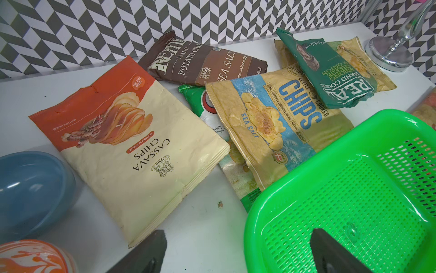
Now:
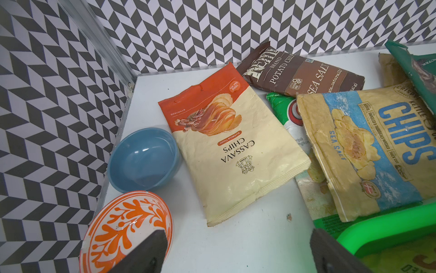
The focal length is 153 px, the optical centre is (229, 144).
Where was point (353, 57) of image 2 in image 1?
[256, 44]
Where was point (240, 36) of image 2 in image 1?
[136, 25]
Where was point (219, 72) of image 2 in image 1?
[116, 68]
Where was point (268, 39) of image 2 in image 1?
[171, 28]
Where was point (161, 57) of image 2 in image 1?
[24, 55]
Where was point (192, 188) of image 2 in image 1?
[105, 214]
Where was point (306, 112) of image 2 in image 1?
[217, 99]
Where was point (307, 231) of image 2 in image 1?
[238, 211]
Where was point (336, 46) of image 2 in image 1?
[241, 35]
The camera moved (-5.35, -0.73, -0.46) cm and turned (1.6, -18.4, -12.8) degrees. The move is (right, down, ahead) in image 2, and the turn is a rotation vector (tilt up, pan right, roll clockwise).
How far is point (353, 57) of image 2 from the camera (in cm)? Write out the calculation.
Match in image 1: (256, 44)
Lens distortion: small, but non-square pixels can throw off triangulation
Depth ≈ 42.4 cm
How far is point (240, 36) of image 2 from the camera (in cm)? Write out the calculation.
Match in image 1: (136, 25)
Lens distortion: small, but non-square pixels can throw off triangulation
Depth ≈ 38.1 cm
